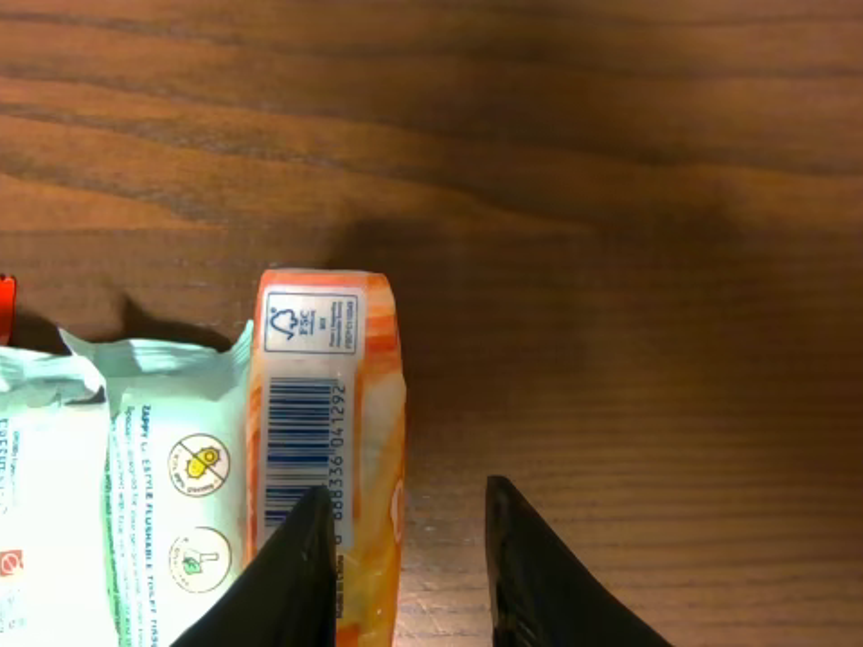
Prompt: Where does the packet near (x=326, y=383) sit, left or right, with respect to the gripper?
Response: Left.

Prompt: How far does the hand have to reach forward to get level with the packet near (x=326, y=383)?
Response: Around 1.6 cm.

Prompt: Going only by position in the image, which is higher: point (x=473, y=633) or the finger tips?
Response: The finger tips.

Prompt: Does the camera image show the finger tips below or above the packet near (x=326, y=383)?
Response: Below.

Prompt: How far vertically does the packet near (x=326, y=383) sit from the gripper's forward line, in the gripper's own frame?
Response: 1.9 cm up.

